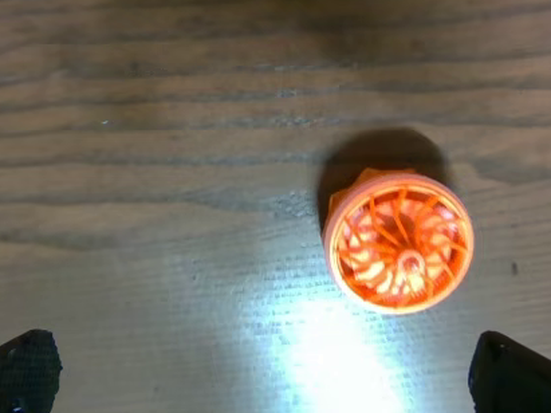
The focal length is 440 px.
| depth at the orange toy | 15.0 centimetres |
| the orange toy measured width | 5.1 centimetres |
